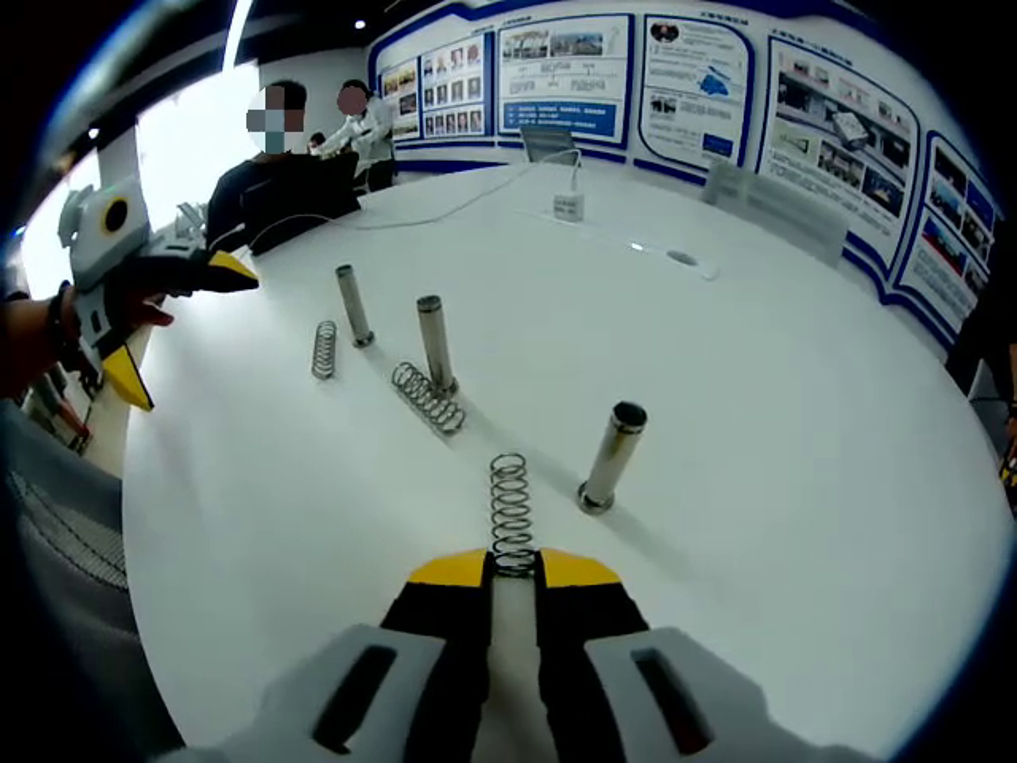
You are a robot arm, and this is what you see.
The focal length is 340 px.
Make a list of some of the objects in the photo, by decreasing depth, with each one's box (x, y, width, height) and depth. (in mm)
gray chair: [520, 126, 58, 39]; 1528 mm
laptop: [242, 153, 119, 101]; 400 mm
white power adapter: [553, 191, 32, 32]; 392 mm
metal cylindrical pin: [335, 264, 40, 84]; 181 mm
metal cylindrical pin: [416, 296, 42, 98]; 143 mm
metal cylindrical pin: [578, 401, 70, 112]; 98 mm

